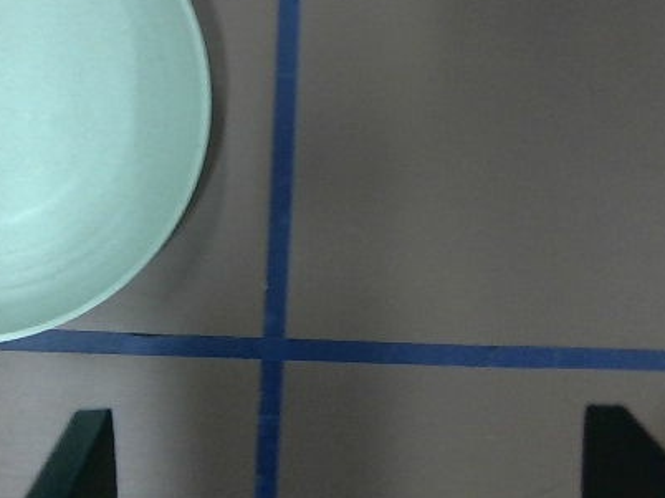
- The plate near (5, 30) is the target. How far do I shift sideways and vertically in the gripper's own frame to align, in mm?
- Shift 131 millimetres left and 90 millimetres up.
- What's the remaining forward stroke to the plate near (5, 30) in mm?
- Roughly 175 millimetres ahead of the tips.
